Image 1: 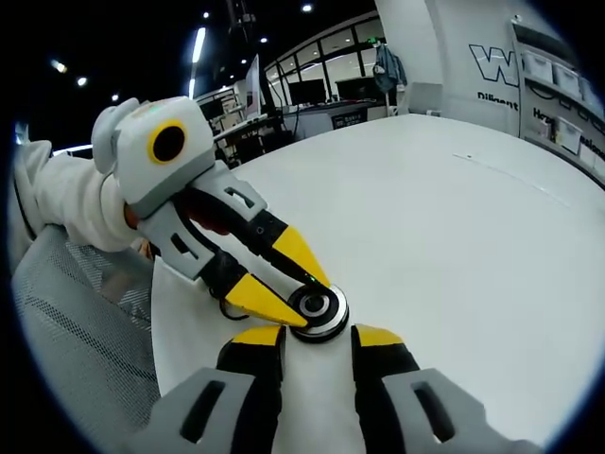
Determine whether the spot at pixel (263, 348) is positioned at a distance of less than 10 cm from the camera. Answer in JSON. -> {"estimate": true}
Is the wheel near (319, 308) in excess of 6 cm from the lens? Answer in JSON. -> {"estimate": true}
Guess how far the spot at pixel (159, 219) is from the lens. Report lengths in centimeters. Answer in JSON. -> {"estimate_cm": 10.1}
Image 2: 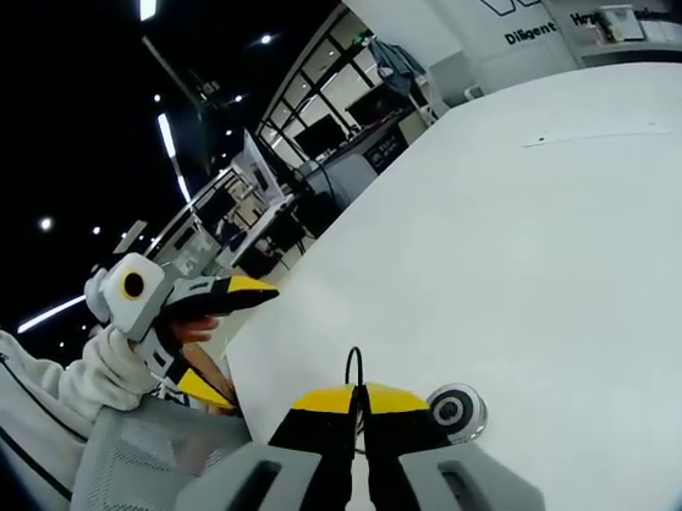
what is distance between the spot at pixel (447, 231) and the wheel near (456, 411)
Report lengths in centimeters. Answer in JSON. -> {"estimate_cm": 23.1}
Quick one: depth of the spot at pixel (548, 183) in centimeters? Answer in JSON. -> {"estimate_cm": 23.0}
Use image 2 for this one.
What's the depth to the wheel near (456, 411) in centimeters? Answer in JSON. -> {"estimate_cm": 12.5}
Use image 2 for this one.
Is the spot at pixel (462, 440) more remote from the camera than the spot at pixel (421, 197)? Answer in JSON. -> {"estimate": false}
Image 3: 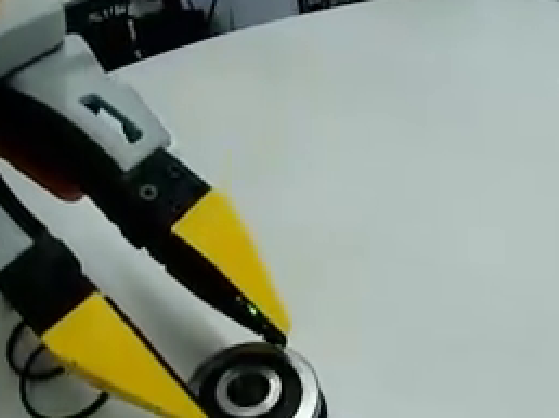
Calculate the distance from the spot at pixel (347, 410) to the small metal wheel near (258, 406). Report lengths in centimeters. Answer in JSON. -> {"estimate_cm": 3.3}
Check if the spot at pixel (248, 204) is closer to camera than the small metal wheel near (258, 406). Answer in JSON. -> {"estimate": false}
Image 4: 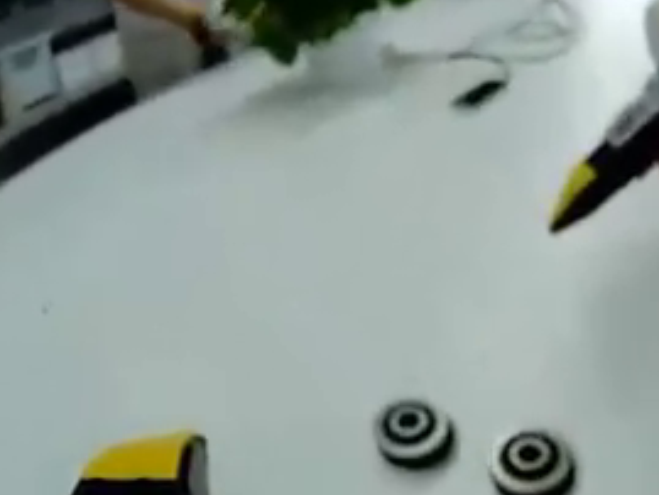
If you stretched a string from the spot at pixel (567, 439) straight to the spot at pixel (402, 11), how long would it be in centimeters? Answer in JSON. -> {"estimate_cm": 158.3}
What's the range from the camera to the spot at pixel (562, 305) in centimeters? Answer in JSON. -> {"estimate_cm": 33.8}
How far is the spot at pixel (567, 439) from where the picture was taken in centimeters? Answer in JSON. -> {"estimate_cm": 25.1}
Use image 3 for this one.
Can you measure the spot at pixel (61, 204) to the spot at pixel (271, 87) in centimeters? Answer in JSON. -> {"estimate_cm": 21.2}
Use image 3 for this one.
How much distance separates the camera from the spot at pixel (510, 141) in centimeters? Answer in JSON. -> {"estimate_cm": 27.3}
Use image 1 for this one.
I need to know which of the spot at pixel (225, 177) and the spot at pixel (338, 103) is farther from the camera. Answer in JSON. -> {"estimate": "spot at pixel (338, 103)"}
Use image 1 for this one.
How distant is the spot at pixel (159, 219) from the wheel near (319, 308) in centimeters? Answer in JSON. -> {"estimate_cm": 11.8}
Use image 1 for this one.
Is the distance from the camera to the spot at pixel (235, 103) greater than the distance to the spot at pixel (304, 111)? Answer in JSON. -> {"estimate": true}
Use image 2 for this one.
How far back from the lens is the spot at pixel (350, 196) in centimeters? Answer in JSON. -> {"estimate_cm": 241.6}
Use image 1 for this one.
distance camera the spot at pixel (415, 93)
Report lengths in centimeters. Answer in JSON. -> {"estimate_cm": 161.1}
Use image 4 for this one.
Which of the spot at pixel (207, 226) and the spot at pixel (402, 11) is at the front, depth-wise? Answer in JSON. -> {"estimate": "spot at pixel (207, 226)"}
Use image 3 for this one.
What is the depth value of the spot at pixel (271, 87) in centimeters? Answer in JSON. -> {"estimate_cm": 39.9}
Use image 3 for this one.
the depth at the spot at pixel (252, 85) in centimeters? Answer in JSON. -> {"estimate_cm": 41.5}
